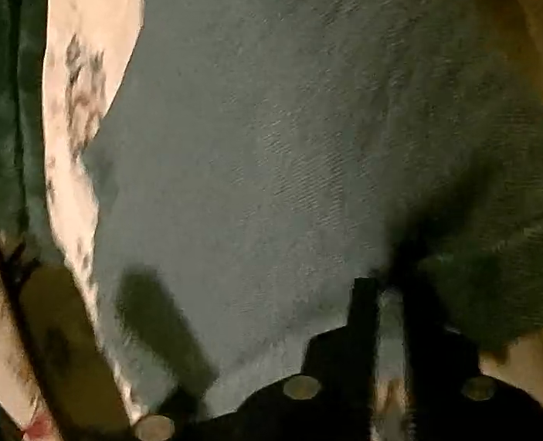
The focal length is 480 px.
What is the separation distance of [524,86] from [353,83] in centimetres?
5.0

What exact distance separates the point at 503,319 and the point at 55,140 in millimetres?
736

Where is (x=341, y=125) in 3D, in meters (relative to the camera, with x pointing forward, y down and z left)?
(0.140, -0.029, -0.021)

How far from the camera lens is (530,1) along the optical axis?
9.8 centimetres

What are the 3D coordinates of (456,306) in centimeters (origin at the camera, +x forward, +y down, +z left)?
(11.9, 2.4, -4.9)

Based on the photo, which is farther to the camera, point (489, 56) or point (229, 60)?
point (229, 60)

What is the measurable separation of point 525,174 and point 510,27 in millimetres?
41

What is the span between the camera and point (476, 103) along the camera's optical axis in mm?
106

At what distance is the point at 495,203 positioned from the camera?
0.107 m

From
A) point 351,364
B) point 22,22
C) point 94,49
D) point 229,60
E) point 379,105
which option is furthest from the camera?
point 22,22

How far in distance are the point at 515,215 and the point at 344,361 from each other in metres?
0.055

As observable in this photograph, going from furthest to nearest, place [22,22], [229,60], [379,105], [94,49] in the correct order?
[22,22]
[94,49]
[229,60]
[379,105]

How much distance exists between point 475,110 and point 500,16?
0.094 feet

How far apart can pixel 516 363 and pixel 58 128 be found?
0.705 metres

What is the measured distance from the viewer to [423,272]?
124 mm

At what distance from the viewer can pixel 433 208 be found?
0.122 meters

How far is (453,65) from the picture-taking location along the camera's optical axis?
0.109m

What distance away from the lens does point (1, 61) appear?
29.55 inches

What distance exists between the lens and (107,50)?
39.4cm

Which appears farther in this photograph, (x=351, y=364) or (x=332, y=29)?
(x=332, y=29)

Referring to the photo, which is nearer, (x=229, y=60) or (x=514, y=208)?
(x=514, y=208)

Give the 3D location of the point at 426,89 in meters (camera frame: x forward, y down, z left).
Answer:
(0.115, -0.034, -0.040)

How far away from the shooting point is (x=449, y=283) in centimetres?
11.9
